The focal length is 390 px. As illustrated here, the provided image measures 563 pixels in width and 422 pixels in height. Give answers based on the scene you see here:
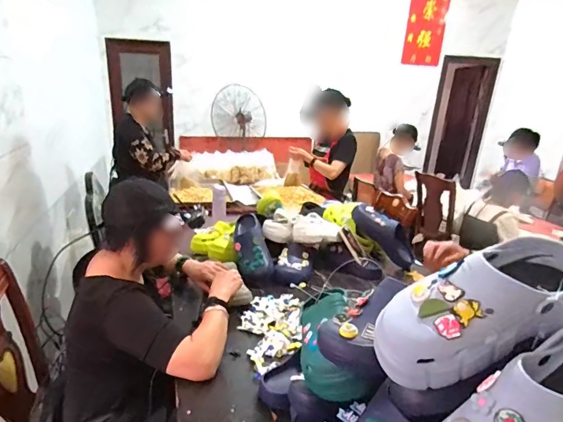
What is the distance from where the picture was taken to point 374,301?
56.9 centimetres

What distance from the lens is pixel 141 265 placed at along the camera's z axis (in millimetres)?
992

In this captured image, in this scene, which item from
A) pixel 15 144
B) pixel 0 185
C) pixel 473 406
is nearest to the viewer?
pixel 473 406

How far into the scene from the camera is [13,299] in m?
1.197

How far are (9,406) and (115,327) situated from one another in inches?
22.27

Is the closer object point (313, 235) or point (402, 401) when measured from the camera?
point (402, 401)

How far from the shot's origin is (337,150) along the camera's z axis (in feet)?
7.670

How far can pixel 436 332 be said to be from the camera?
1.351 ft

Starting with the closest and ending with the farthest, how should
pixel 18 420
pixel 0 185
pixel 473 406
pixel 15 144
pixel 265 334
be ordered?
pixel 473 406 → pixel 265 334 → pixel 18 420 → pixel 0 185 → pixel 15 144

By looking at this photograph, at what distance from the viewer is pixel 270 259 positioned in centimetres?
132.7

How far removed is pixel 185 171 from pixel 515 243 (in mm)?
2441

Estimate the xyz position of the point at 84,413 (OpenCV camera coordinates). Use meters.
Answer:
(-0.553, 0.568, 1.015)

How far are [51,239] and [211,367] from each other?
5.814 feet

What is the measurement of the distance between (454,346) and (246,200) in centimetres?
207.9

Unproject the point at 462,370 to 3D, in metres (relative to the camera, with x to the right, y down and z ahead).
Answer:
(0.196, 0.175, 0.429)

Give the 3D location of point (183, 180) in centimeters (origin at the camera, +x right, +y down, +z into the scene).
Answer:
(-61.3, -17.9, 243.1)

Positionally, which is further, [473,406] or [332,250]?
[332,250]

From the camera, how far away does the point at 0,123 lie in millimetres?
1609

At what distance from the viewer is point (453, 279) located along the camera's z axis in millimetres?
446

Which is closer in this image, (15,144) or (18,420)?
(18,420)

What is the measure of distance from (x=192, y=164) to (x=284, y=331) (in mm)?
2094

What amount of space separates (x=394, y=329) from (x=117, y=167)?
2.102 metres

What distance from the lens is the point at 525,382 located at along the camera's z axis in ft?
1.216
